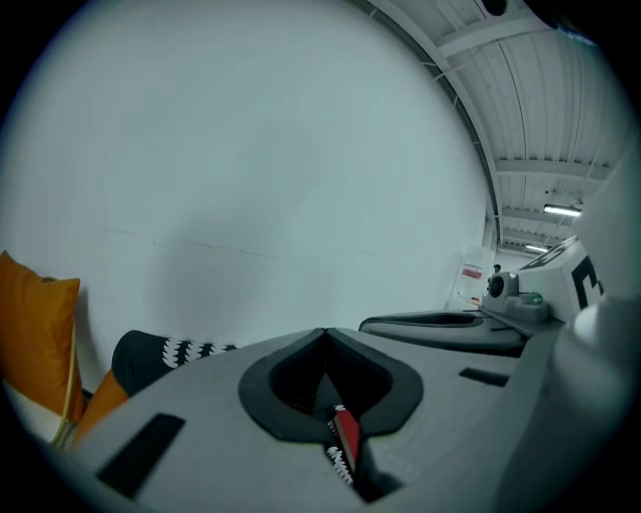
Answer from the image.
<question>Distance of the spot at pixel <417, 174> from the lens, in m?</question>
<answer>It's 0.661 meters away.</answer>
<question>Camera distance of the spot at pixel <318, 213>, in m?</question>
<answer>Somewhere near 0.475 meters.</answer>
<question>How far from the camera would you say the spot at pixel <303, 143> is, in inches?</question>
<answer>Depth: 16.2 inches.</answer>
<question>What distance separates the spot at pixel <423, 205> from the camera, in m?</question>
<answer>Roughly 0.710 meters from the viewpoint.</answer>
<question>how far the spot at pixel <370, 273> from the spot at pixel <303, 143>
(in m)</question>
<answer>Looks like 0.535 meters.</answer>
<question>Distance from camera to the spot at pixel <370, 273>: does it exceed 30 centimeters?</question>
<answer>Yep.</answer>
